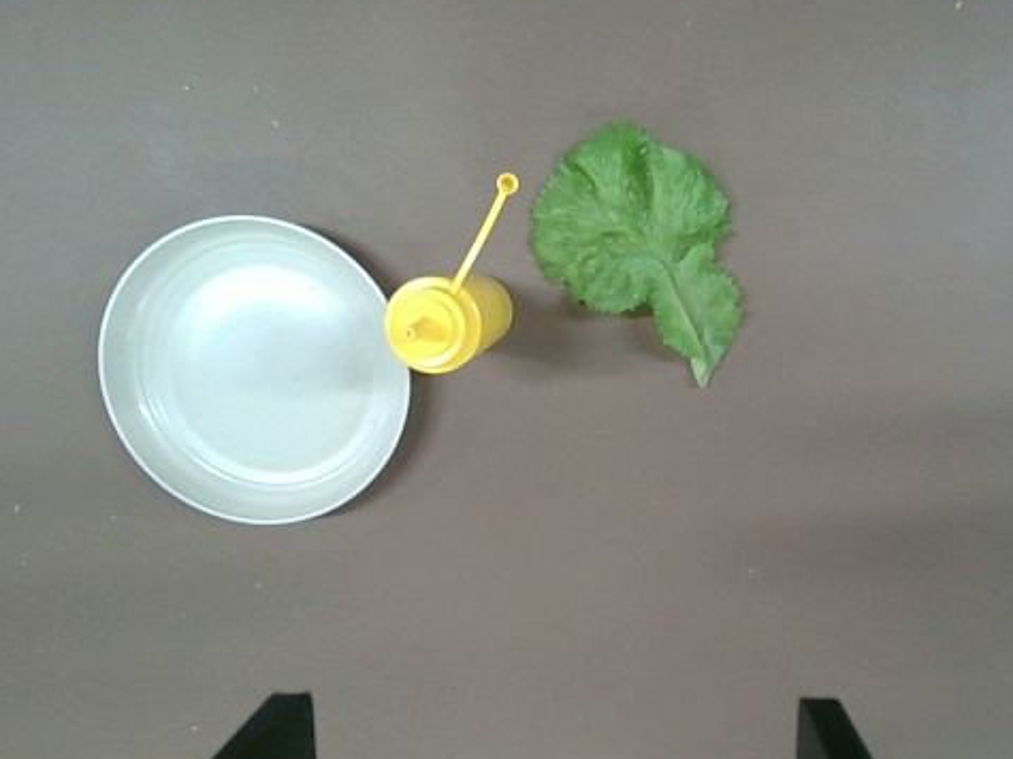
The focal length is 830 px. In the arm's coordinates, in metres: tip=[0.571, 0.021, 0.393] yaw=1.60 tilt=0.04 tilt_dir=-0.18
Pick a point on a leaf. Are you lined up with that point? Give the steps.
Leaf: at (628, 216)
Spot straight below the gripper: (599, 415)
Error right in the image ≈ 0.021 m
Error up in the image ≈ 0.128 m
Image right, in the arm's axes = (cos(yaw), sin(yaw)) = (cos(1.60), sin(1.60)) = (-0.029, 1.000)
Image up, in the arm's axes = (-sin(yaw), cos(yaw)) = (-1.000, -0.029)
Move = error right · image right + error up · image up = 0.021 · (-0.029, 1.000) + 0.128 · (-1.000, -0.029) = (-0.129, 0.017) m
Target = tip + move = (0.571, 0.021) + (-0.129, 0.017) = (0.442, 0.038) m
Length of the move = √((-0.129)² + 0.017²) = 0.130 m
Lined up (within 0.02 m)? 0.130 ≥ 0.02, so no
